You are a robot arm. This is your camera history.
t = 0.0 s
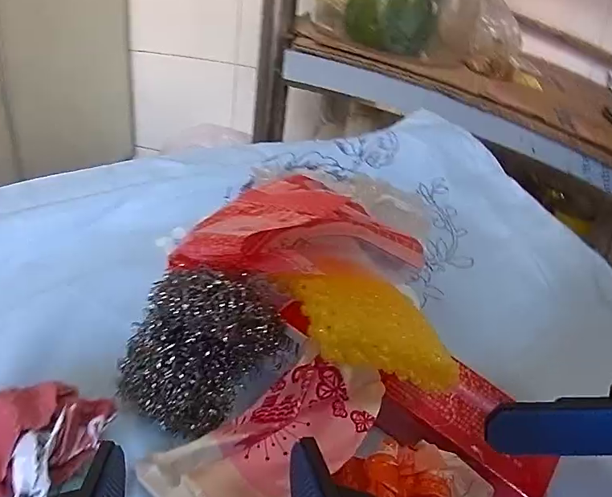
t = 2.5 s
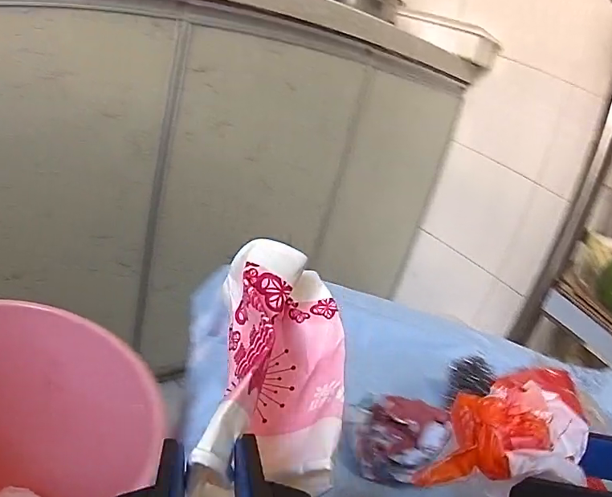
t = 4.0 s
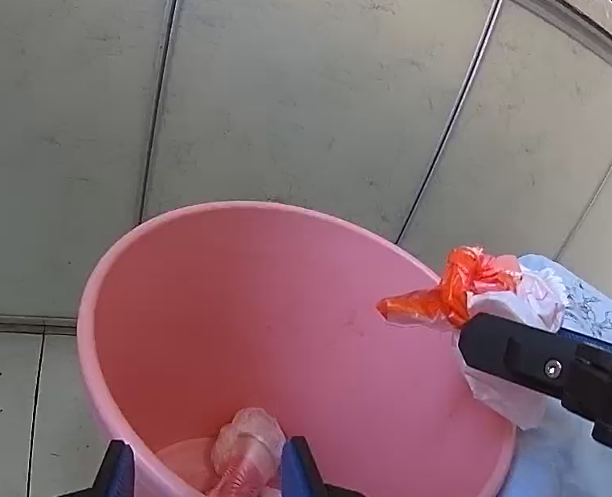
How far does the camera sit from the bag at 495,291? 170mm
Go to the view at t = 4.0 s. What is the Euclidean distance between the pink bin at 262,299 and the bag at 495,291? 199mm
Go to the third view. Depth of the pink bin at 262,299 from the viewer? 341mm
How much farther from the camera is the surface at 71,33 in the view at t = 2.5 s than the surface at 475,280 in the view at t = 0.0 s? 235mm
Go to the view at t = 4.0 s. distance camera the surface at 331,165 673mm
